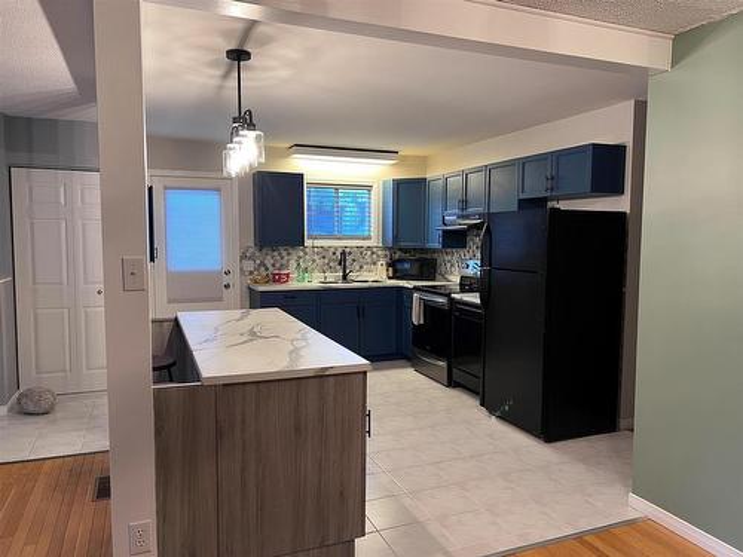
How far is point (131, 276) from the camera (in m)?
1.850
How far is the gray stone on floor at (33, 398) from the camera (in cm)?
417.2
